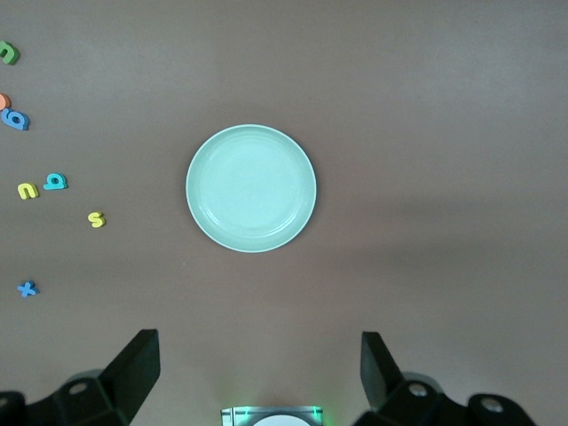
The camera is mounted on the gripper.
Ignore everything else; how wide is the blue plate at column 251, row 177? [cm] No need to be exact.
20 cm.

